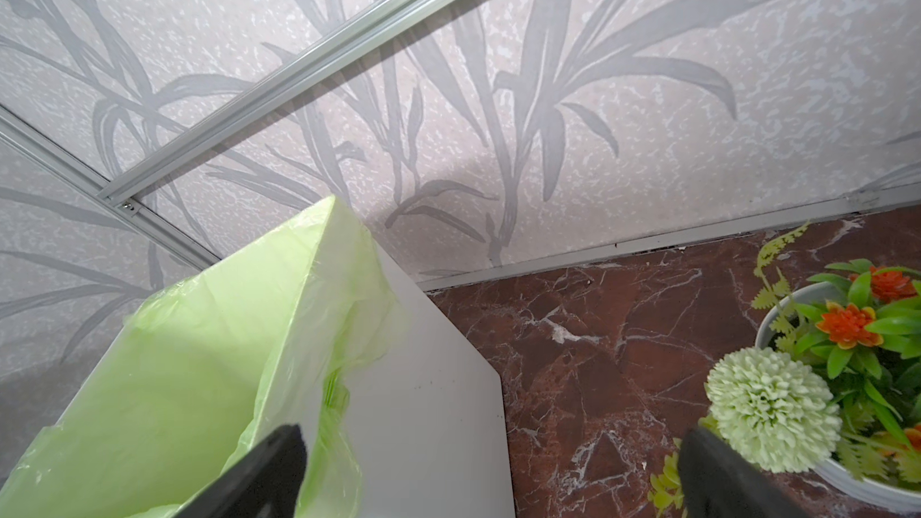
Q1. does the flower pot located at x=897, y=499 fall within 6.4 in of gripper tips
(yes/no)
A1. no

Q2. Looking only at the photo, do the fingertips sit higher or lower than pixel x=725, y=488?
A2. higher

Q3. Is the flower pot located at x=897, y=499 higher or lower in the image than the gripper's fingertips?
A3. lower

